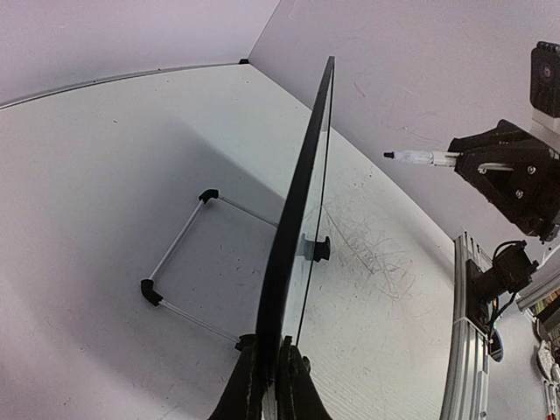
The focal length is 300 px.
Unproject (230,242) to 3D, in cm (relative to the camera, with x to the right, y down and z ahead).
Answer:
(-4.8, 4.3, 33.4)

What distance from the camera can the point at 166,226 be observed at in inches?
12.01

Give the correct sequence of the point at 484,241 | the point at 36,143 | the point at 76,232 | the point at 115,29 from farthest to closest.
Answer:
the point at 484,241
the point at 115,29
the point at 36,143
the point at 76,232

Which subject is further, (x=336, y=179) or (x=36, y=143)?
(x=336, y=179)

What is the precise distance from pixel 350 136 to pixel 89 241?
2.125 feet

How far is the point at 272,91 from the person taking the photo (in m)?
0.686

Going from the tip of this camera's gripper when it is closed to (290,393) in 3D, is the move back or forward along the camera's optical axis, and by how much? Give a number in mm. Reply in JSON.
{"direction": "back", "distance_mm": 30}

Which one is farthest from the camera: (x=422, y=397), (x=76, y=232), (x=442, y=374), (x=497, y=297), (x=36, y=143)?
(x=497, y=297)

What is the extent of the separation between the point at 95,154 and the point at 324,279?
324 millimetres

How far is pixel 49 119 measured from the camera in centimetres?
31.2

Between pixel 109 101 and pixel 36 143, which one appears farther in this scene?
pixel 109 101

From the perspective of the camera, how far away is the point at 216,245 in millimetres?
322

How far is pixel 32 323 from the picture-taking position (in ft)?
0.565

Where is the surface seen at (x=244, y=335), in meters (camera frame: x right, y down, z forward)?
(-0.027, 0.124, 0.262)

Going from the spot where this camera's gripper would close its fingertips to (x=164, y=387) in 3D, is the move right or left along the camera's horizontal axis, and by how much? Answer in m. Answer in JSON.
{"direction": "left", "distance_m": 0.087}

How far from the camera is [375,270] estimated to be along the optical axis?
42.8 centimetres

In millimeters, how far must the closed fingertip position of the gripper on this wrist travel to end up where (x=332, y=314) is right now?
261

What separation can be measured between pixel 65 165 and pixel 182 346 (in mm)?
236

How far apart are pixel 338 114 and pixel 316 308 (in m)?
0.539

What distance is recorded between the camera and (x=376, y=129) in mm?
687

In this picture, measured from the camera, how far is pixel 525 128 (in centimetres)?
49.5

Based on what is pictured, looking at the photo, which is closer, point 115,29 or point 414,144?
point 115,29

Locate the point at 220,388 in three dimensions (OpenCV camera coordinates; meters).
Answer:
(-0.044, 0.158, 0.220)

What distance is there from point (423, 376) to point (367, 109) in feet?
1.932

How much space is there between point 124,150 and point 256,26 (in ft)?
1.810

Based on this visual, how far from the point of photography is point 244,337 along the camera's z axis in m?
0.259

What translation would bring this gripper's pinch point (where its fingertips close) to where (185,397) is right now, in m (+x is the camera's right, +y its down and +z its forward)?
(-0.072, 0.105, 0.107)
